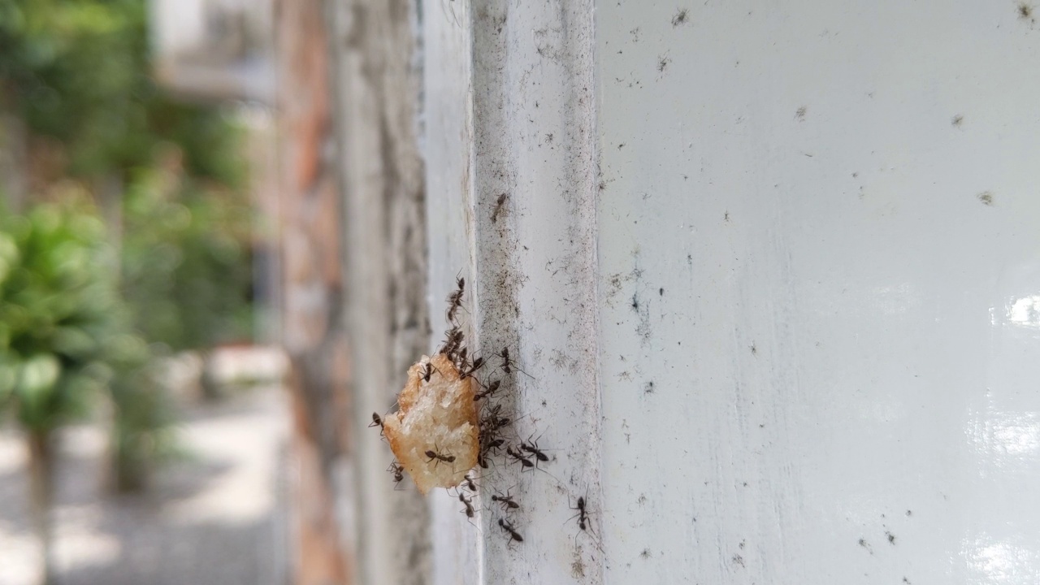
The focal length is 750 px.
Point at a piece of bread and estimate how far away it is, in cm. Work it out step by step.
Location: (435, 425)
Opposite edges: (435, 355), (435, 486)
Size in the image = 486 - 355 = 131 px
Actual size ≈ 1.4 cm
Distance = focal length * actual size / size in the image = 750 * 1.4 / 131 = 8.0 cm
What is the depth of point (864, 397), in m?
0.069
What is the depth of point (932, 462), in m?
0.067
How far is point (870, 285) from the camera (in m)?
0.068
